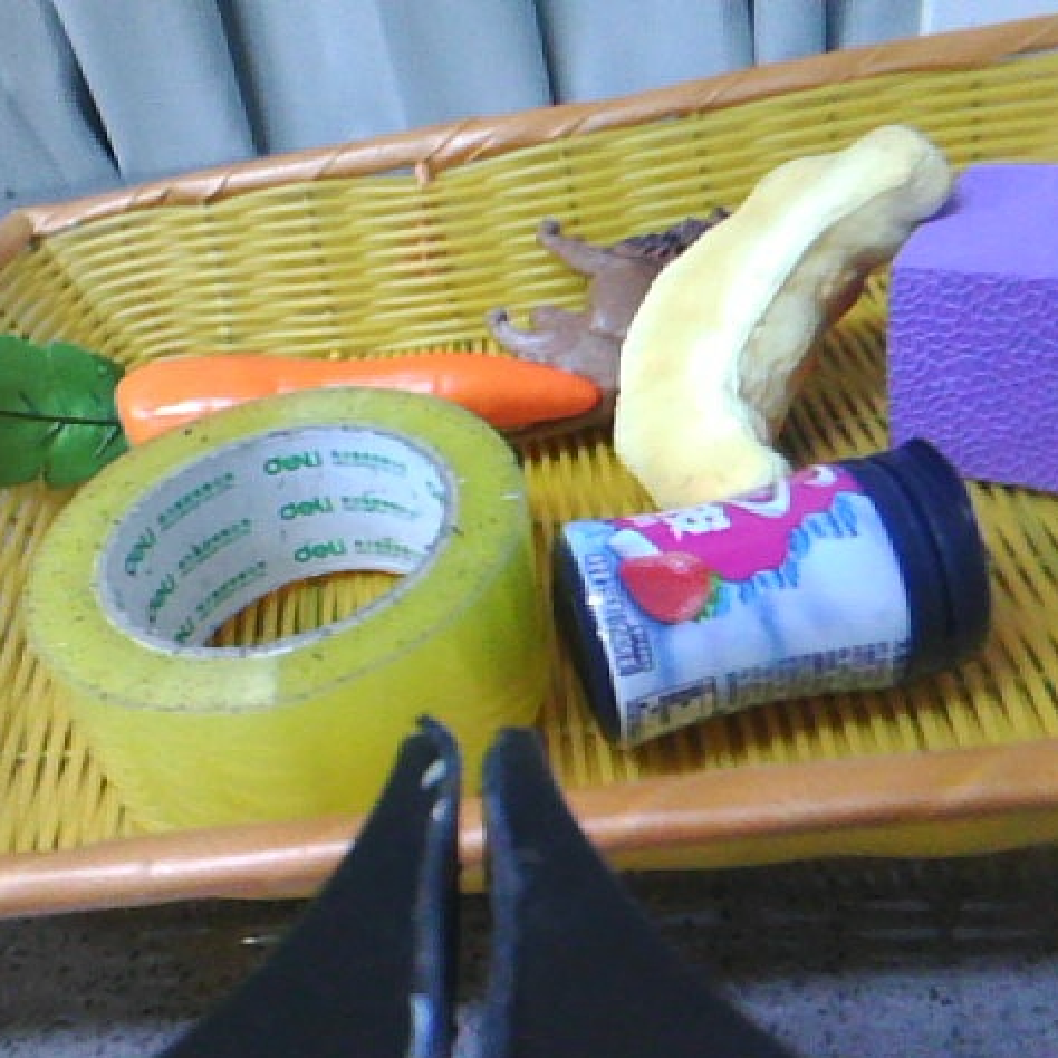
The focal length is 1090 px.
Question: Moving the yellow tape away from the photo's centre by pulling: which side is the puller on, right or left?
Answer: Left.

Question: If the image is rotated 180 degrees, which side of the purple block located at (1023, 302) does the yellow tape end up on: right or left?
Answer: Right.

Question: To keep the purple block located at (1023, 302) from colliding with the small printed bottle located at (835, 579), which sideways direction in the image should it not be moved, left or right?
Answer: Left.

